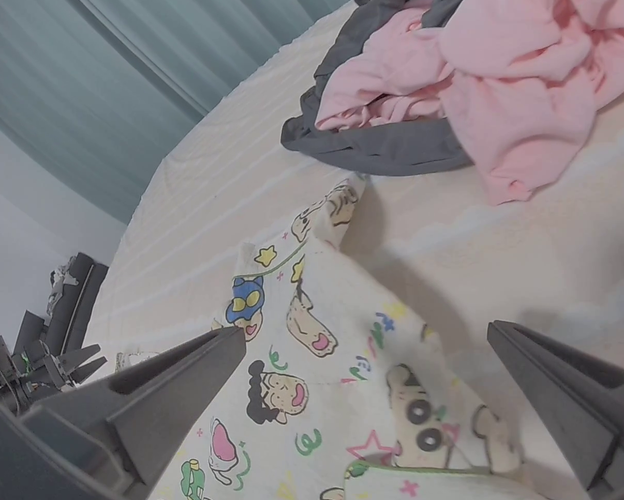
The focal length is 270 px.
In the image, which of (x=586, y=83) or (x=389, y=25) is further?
(x=389, y=25)

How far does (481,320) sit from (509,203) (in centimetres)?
7.0

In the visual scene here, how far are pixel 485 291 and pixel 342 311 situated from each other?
0.249ft

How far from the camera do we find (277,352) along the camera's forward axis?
0.624 feet

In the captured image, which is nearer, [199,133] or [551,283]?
[551,283]

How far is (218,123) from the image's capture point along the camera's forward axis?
802 mm

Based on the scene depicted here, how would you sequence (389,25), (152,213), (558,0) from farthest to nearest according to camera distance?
(152,213) > (389,25) > (558,0)

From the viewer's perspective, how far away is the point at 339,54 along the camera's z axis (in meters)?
0.277

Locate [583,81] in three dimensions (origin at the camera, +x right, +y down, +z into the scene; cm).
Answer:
(15.4, -9.0, 8.3)

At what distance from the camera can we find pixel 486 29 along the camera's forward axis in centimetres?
10.1

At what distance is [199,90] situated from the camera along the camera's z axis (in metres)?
1.292

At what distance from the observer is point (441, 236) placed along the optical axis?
15.2 cm

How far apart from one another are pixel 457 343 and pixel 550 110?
0.134 meters

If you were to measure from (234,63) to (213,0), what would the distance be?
0.338 metres

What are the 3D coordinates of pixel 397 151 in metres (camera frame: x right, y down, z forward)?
(0.065, -0.075, 0.189)

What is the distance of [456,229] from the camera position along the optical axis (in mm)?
147

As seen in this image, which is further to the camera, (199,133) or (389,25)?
(199,133)

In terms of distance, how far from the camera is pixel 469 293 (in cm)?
12.8

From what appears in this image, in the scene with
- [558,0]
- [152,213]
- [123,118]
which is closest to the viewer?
[558,0]

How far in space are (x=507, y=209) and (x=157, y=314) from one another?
47.0 centimetres

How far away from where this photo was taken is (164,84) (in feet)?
4.111

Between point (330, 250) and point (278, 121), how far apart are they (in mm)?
369

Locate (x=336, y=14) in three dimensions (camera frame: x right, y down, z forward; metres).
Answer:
(0.050, -0.717, 0.624)
